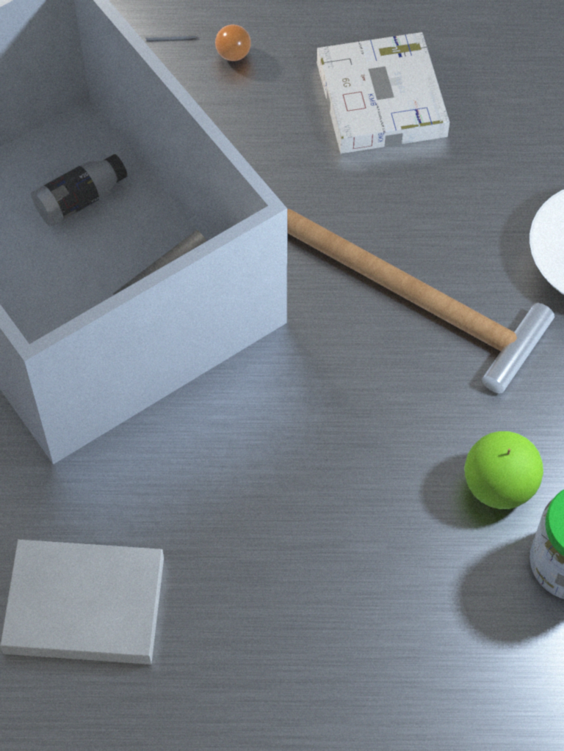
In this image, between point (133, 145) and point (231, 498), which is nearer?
point (231, 498)

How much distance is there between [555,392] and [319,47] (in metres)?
0.54

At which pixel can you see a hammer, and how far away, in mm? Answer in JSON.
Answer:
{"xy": [434, 301], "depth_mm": 1794}

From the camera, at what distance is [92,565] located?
164.3cm

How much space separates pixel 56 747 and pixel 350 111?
0.80 m

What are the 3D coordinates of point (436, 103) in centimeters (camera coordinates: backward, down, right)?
(-191.9, -31.9, 18.0)

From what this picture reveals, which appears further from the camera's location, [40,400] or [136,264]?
[136,264]

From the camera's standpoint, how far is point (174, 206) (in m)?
1.88

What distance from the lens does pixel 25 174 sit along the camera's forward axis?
1.90m

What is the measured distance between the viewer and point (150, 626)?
1.61m

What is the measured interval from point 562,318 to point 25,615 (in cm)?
66.5

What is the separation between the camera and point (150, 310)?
5.262ft

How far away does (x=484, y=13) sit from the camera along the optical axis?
6.637 feet

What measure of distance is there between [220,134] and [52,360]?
29.4cm

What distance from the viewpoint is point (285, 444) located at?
1.74 metres

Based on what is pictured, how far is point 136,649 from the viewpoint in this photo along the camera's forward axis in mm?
1600

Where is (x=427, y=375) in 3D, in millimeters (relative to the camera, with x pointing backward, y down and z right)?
(-1776, 0, 157)
